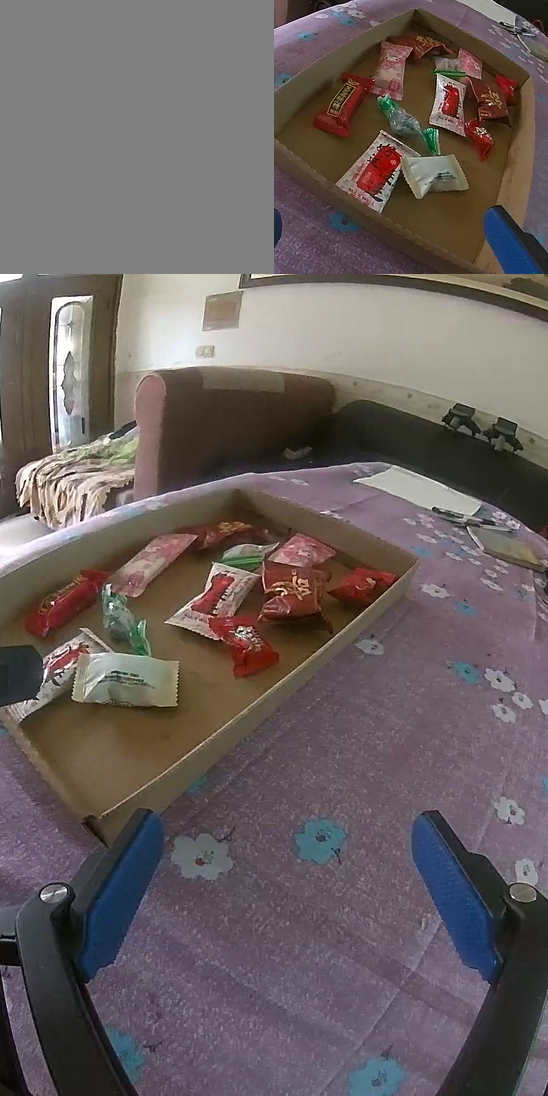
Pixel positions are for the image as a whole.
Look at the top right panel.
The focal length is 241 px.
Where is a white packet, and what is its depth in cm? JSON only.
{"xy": [434, 174], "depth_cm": 17.3}
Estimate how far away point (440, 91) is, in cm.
24.4
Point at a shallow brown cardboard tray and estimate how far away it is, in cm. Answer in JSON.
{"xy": [518, 163], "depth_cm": 20.5}
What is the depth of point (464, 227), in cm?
17.3
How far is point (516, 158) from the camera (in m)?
0.21
